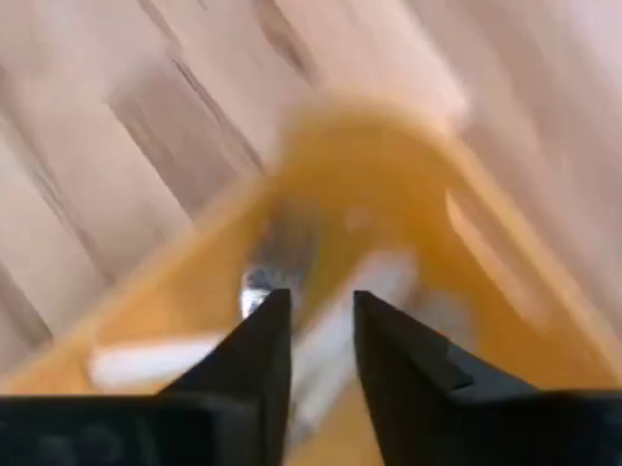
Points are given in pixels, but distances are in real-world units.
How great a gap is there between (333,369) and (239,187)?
0.092 metres

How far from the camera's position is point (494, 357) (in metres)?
0.189

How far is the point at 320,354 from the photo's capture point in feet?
0.613

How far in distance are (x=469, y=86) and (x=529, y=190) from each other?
0.168ft

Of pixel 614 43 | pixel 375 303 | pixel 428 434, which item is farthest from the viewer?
pixel 614 43

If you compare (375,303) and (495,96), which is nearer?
(375,303)

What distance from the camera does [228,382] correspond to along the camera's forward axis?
60 millimetres

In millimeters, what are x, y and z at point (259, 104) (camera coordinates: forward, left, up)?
(183, 23, 56)

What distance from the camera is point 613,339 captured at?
0.188 meters

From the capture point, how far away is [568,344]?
188 mm

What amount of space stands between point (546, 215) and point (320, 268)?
9.9 cm

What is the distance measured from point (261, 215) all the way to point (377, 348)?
11.2cm

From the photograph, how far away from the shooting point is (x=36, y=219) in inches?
7.42

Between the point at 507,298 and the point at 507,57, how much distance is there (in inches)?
4.03

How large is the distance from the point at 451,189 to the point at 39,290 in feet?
0.641

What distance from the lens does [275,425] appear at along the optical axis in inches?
2.89

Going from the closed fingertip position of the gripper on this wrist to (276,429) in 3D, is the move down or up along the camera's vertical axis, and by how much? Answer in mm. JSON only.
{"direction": "down", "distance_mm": 17}

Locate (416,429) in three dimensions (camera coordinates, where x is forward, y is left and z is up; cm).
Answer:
(6.7, -1.7, -3.1)

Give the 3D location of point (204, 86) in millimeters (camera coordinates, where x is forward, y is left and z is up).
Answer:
(182, 47, 65)

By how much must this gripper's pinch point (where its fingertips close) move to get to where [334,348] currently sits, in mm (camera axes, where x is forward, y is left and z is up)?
(76, -6, -33)

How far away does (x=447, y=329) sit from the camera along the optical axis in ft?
0.617

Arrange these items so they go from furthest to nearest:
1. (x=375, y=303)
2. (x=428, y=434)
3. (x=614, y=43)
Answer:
1. (x=614, y=43)
2. (x=375, y=303)
3. (x=428, y=434)

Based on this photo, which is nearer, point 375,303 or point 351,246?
point 375,303

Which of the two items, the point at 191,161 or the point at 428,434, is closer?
the point at 428,434

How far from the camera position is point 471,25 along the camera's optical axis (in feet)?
0.586

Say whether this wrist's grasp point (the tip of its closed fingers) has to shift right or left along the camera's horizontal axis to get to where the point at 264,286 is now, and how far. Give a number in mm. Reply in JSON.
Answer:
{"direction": "left", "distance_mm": 25}

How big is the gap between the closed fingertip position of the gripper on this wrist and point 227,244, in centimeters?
8.9
